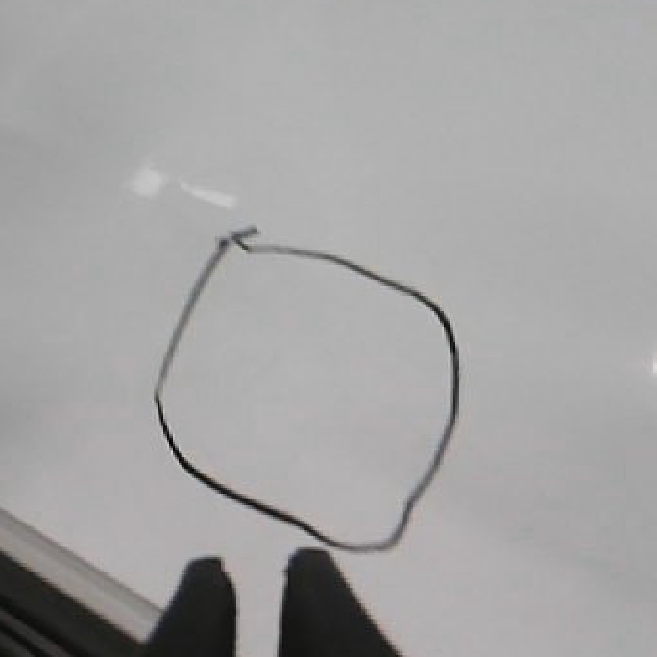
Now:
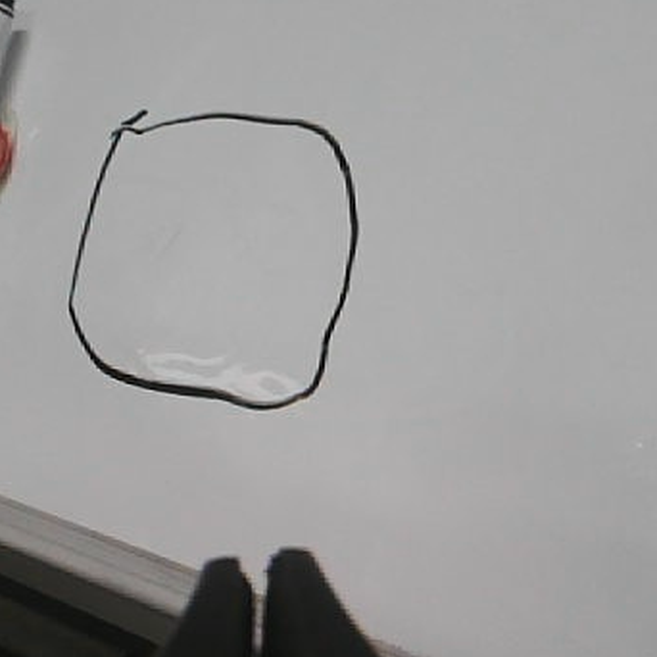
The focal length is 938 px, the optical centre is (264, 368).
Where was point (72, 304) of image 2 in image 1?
[158, 396]
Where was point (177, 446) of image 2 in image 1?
[254, 559]
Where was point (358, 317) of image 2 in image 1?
[444, 496]
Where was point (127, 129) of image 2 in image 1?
[235, 241]
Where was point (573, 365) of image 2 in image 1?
[637, 601]
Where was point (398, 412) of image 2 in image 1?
[470, 591]
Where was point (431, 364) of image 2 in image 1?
[507, 559]
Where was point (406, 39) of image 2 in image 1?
[532, 247]
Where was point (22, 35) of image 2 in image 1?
[127, 100]
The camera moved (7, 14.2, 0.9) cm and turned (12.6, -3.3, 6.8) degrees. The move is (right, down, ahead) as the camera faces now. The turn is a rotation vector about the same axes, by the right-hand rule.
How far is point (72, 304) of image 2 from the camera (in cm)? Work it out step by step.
Match in image 1: (158, 396)
Lens distortion: small
With the camera's turn undone = (158, 396) rotated by (-12.6, 3.3, -6.8) degrees = (227, 616)
Parallax in y = 616 − 304 = 312 px
Pixels from centre = 616 − 368 = 248 px
Depth = (focal length × move down − pixels from centre × move ahead) ÷ parallax = (938 × 14.2 − 248 × 0.9) ÷ 312 = (13319.6 − 223.2) ÷ 312 = 13096.4 ÷ 312 = 42.0 cm
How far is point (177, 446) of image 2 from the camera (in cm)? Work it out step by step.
Match in image 1: (254, 559)
Lens distortion: small
With the camera's turn undone = (254, 559) rotated by (-12.6, 3.3, -6.8) degrees = (347, 784)
Parallax in y = 784 − 446 = 338 px
Pixels from centre = 784 − 368 = 416 px
Depth = (focal length × move down − pixels from centre × move ahead) ÷ parallax = (938 × 14.2 − 416 × 0.9) ÷ 338 = (13319.6 − 374.4) ÷ 338 = 12945.2 ÷ 338 = 38.3 cm
